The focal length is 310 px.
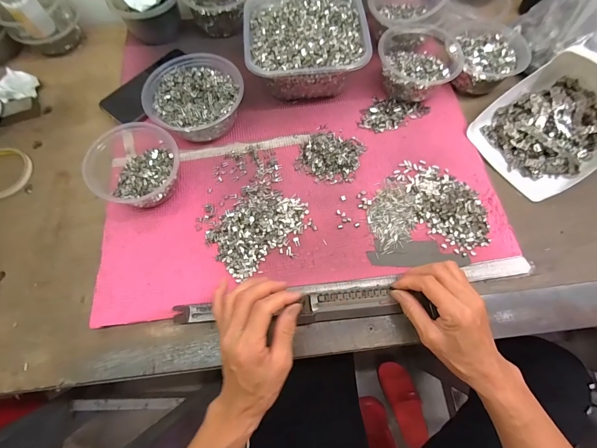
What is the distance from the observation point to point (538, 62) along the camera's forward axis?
479mm

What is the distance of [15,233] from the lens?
422mm

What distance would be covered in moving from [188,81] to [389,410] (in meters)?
1.003

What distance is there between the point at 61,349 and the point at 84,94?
41.2cm

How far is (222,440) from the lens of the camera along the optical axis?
0.968 feet

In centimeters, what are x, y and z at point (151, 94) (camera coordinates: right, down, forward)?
(-20.5, -18.0, 43.8)

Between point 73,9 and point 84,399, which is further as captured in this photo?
point 84,399

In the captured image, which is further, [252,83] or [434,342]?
[252,83]

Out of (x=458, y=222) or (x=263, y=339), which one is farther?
(x=458, y=222)

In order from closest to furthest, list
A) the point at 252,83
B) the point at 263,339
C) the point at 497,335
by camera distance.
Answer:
1. the point at 263,339
2. the point at 497,335
3. the point at 252,83

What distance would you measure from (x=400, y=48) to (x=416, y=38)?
0.038m

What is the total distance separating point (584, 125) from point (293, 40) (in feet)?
1.365

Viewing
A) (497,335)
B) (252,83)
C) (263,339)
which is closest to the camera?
(263,339)

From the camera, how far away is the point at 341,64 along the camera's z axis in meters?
0.420

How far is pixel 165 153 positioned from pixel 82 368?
0.907 feet

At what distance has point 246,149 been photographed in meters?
0.457

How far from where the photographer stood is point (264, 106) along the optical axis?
0.490 metres

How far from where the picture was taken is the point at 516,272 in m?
0.376

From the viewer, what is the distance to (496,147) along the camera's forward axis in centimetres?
44.8

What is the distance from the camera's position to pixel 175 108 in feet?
1.453

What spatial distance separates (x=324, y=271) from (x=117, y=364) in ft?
0.862

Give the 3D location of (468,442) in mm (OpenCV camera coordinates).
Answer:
(263, 337, 485)

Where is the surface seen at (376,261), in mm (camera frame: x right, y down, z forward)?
(97, 46, 391)
